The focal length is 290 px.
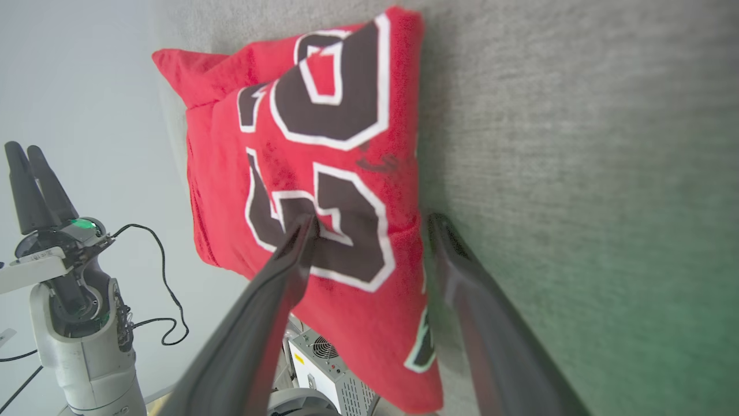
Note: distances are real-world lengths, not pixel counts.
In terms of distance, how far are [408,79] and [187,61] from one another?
0.539 feet

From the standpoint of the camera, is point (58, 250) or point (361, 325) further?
point (58, 250)

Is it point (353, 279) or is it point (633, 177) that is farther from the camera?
point (353, 279)

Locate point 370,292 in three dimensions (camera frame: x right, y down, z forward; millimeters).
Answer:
(1, 31, 98)

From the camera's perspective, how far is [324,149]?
9.5cm

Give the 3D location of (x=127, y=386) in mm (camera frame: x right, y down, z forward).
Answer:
(-261, 199, 289)

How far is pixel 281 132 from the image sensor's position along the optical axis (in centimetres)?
10.9

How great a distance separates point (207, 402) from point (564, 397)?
66mm

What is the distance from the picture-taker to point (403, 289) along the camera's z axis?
9.2cm

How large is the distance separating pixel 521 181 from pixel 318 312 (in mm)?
98

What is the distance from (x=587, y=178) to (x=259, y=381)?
3.54 inches

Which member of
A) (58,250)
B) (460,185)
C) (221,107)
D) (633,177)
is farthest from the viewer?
(58,250)

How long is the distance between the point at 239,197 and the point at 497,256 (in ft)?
0.434

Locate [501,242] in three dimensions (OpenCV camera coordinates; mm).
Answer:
(43, 13, 90)

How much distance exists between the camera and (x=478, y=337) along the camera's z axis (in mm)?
66

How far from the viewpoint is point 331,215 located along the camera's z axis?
0.328 ft

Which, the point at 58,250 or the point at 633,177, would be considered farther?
the point at 58,250

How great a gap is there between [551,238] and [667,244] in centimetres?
2.4

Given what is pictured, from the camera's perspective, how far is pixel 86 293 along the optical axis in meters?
0.253

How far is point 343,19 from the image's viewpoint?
10.9 cm

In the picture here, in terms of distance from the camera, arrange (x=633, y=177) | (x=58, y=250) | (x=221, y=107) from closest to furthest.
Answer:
(x=633, y=177) < (x=221, y=107) < (x=58, y=250)

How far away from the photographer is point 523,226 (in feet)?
0.273

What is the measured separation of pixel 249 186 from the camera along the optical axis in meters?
0.144
